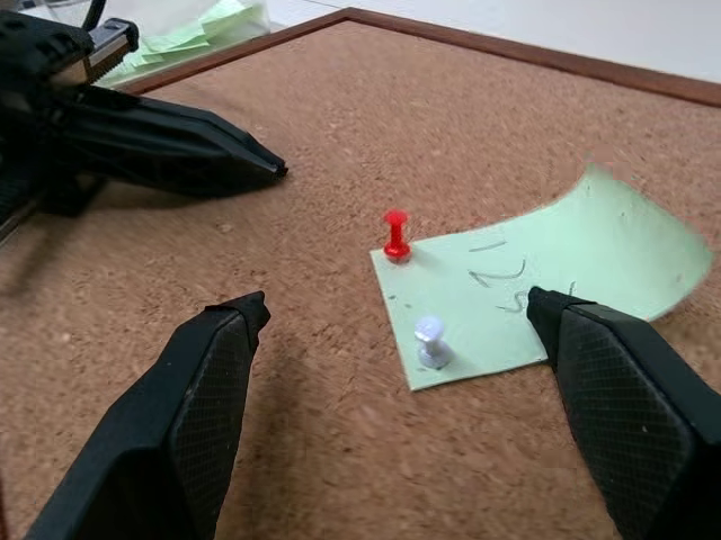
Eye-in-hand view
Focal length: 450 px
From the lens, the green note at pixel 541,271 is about 121 millimeters away.
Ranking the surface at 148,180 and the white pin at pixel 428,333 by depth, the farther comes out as the surface at 148,180.
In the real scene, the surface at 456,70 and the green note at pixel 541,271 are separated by 151 millimeters, point to point.
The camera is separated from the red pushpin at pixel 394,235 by 127 millimeters.
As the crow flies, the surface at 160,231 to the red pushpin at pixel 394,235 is 86 millimeters.
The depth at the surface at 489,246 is 131 millimeters.
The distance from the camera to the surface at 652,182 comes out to 145 millimeters.
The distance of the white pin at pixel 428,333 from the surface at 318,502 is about 44 millimeters.
